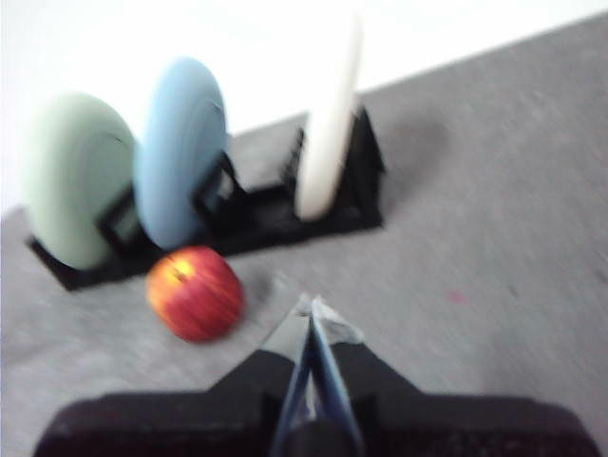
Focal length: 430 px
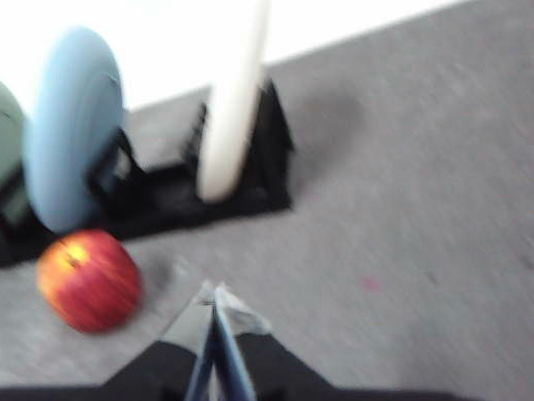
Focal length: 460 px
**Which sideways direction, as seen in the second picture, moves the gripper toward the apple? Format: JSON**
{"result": "left"}

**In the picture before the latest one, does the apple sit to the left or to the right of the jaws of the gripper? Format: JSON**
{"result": "left"}

